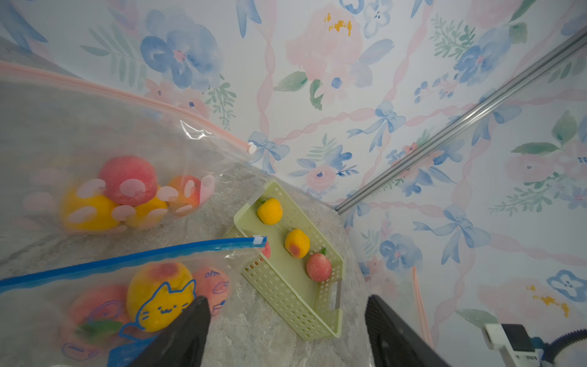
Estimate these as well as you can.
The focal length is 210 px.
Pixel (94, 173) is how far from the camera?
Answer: 213 millimeters
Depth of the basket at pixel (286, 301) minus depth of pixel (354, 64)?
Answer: -138 millimeters
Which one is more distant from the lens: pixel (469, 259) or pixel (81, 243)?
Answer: Pixel (469, 259)
